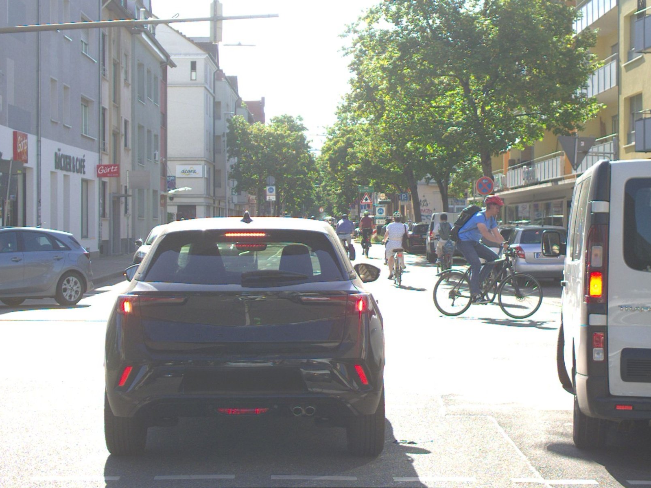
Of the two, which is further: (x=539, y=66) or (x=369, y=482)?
(x=539, y=66)

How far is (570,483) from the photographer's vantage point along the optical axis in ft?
27.4

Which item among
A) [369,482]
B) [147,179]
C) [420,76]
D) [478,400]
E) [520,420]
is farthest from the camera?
[147,179]

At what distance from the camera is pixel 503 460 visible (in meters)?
8.91

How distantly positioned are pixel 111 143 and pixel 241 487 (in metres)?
44.4

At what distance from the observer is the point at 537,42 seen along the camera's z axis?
1609 inches

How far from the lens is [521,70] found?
4056 cm

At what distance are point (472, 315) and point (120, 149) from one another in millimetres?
34916

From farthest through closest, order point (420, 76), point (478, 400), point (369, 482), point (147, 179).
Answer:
point (147, 179), point (420, 76), point (478, 400), point (369, 482)

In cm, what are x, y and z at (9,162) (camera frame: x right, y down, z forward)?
(-797, -206, 3522)

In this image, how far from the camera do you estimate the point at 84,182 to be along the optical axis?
150ft

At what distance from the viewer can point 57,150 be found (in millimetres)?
41155

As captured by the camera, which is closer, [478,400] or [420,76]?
[478,400]

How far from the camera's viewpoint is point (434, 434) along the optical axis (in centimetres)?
1019

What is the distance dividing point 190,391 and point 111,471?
746 millimetres

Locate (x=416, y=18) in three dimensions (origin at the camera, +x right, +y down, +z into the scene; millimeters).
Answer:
(2868, -7120, 44225)

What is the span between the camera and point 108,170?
167 ft

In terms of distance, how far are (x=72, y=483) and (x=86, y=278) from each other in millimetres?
17427

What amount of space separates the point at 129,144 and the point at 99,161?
28.2ft

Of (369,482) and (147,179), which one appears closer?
(369,482)

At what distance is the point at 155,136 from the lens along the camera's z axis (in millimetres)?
65302

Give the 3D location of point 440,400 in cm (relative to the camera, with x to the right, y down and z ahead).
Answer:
(97, 132, 1180)

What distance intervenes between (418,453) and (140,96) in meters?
52.4
